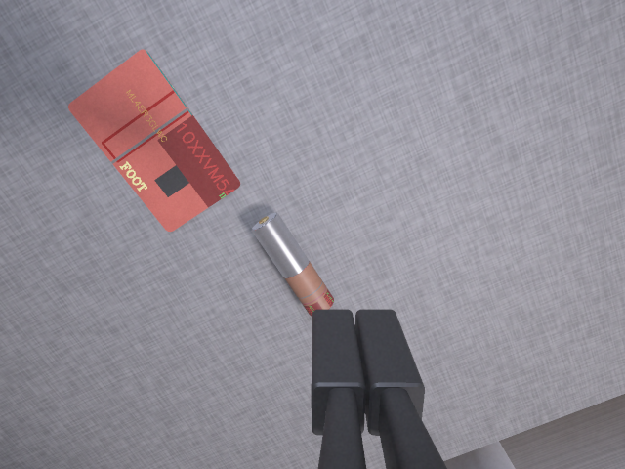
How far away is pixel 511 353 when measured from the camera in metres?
0.270

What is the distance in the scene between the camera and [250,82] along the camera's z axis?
0.689 ft

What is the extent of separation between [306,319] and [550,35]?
21.2 centimetres

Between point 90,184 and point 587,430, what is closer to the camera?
point 90,184

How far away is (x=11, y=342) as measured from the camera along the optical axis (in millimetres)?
255

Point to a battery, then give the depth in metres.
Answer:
(292, 263), 0.224 metres

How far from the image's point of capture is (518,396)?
28.2cm

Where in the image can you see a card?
[154,141]

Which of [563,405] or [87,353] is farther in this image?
[563,405]

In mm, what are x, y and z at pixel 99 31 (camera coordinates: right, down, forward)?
(-109, -103, 200)

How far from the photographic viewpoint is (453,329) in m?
0.263

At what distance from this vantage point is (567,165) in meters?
0.230

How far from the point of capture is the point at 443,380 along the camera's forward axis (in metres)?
0.275

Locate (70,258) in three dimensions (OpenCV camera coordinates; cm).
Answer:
(-14.7, 1.5, 23.8)

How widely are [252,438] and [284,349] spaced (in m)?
0.079

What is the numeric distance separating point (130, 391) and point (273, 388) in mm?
99

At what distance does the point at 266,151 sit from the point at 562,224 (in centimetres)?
18.6

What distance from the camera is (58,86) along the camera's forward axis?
0.682 ft

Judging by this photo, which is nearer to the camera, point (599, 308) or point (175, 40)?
point (175, 40)
